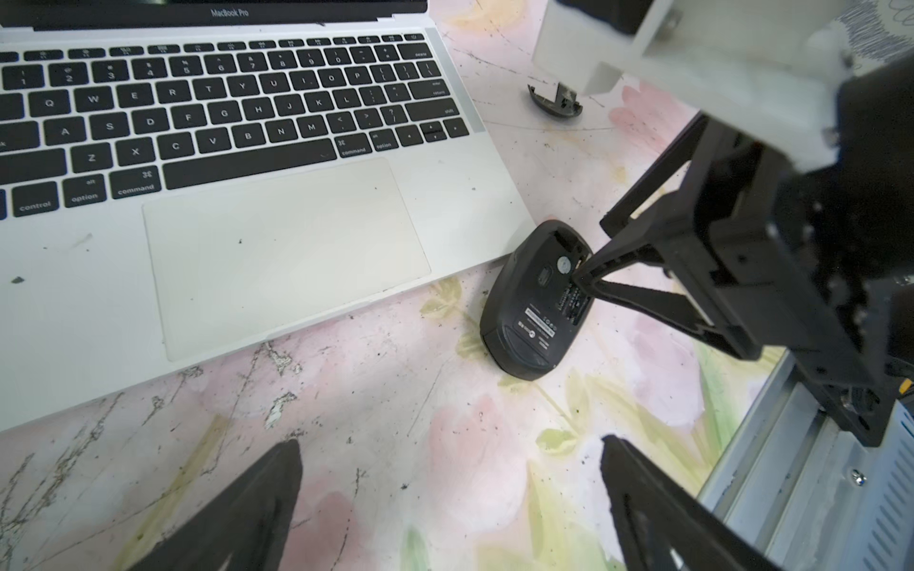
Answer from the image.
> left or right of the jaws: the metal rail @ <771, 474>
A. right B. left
A
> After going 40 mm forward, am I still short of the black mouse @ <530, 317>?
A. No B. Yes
B
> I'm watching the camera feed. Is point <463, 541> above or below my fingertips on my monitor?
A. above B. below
B
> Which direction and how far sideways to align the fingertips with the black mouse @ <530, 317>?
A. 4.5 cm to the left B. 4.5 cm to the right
B
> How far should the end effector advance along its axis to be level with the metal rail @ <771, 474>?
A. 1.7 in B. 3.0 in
B
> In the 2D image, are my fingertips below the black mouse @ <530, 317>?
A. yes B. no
A
